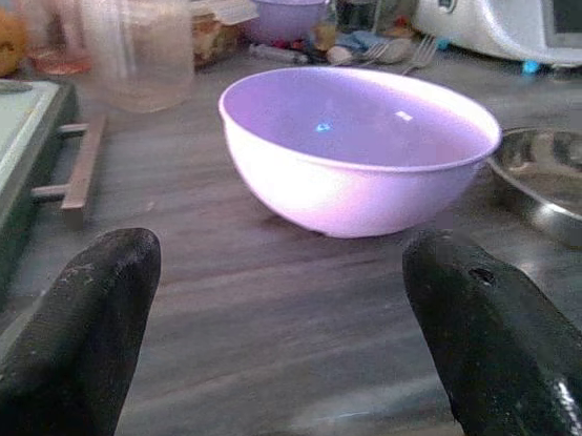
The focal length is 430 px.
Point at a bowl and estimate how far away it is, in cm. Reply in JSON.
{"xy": [356, 144], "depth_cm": 27.1}
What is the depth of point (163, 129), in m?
0.335
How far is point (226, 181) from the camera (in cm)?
27.2
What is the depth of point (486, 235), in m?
0.233
